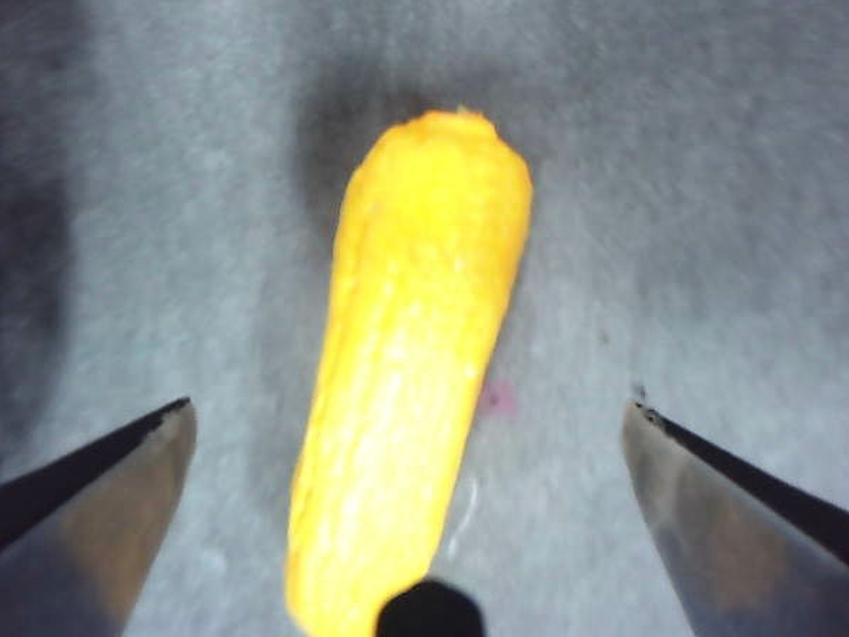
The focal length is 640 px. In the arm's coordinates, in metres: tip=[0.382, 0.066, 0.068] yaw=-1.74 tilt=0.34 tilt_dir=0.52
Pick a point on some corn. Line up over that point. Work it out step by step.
Corn: pixel (424, 309)
Spot straight below the gripper: (441, 421)
Offset right in the image ≈ -0.004 m
Offset up in the image ≈ 0.025 m
Image right, in the arm's axes = (cos(yaw), sin(yaw)) = (cos(-1.74), sin(-1.74)) = (-0.168, -0.986)
Image up, in the arm's axes = (-sin(yaw), cos(yaw)) = (0.986, -0.168)
Move = offset right × image right + offset up × image up = -0.004 × (-0.168, -0.986) + 0.025 × (0.986, -0.168) = (0.025, 0.000) m
Goal = tip + move = (0.382, 0.066) + (0.025, 0.000) = (0.407, 0.066) m
Distance to move = √(0.025² + 0.000²) = 0.025 m
Lined up to begin with (within 0.02 m)? 0.025 ≥ 0.02, so no
